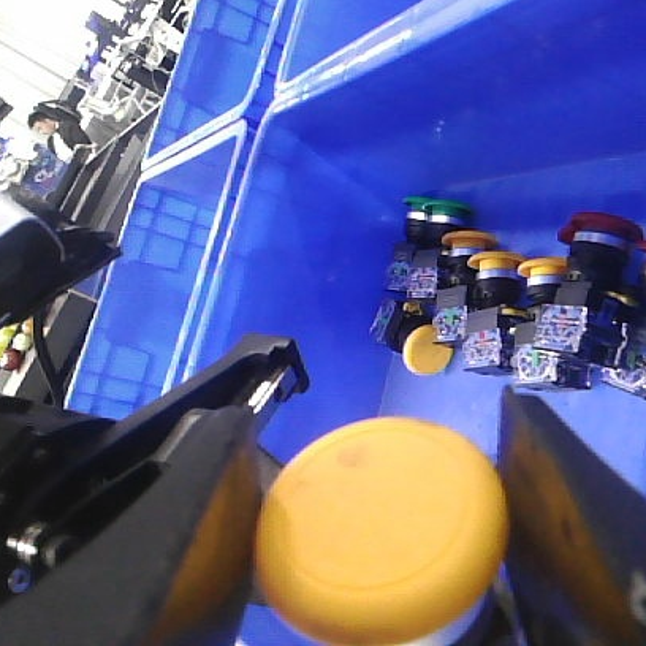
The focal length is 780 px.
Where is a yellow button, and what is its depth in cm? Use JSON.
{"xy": [380, 531], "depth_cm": 9.8}
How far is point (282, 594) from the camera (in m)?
0.095
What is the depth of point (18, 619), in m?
0.066
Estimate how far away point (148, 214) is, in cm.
98.8
